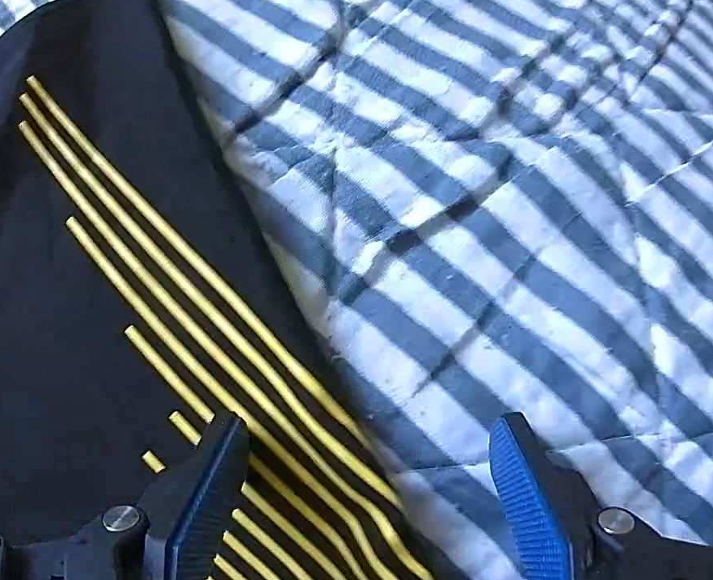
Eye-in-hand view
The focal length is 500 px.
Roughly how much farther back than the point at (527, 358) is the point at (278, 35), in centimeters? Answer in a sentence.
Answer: The distance from the camera to the point at (278, 35) exceeds that to the point at (527, 358) by 4.7 cm.
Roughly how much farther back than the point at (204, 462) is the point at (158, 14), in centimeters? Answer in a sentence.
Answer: The distance from the camera to the point at (158, 14) exceeds that to the point at (204, 462) by 8.7 cm.
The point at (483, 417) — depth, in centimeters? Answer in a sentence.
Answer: The picture puts the point at (483, 417) at a depth of 12.7 cm.
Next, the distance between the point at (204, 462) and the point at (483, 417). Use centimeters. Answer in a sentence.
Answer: In the real scene, the point at (204, 462) and the point at (483, 417) are separated by 7.2 cm, point to point.
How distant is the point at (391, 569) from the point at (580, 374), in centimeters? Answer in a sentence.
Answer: The point at (580, 374) and the point at (391, 569) sit about 7.2 cm from each other.
